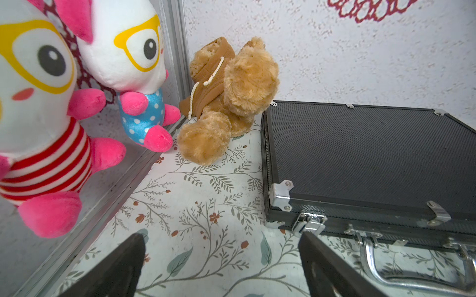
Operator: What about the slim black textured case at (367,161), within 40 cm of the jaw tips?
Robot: Yes.
